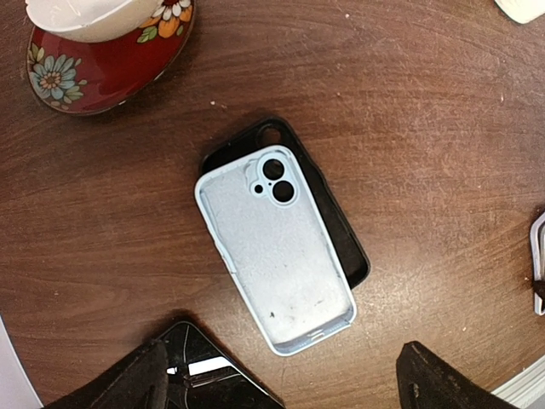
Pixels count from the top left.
(1) Give me the fingertip distance to the black case at pixel x=273, y=131. In inches, please.
Solution: 6.5 in
(2) What vertical offset, in the gripper frame, lies between the white bowl at pixel x=122, y=16 and the gripper's approach axis, in inches?
Solution: 5.7 in up
(3) What is the remaining forward travel for the fingers to reach the phone at pixel x=256, y=204, in inches?
Solution: 4.9 in
(4) In gripper-forward terms, how far away is the white bowl at pixel x=122, y=16 from the tips, in inches?
Solution: 4.3 in
